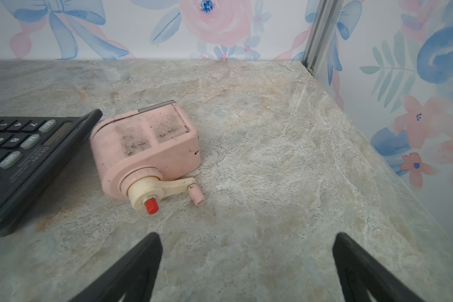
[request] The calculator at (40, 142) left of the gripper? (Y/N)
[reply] Y.
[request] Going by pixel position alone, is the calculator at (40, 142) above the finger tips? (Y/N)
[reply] Y.
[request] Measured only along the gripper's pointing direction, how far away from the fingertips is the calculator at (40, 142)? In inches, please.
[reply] 3.9
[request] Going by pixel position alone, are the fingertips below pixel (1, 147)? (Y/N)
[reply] Y.
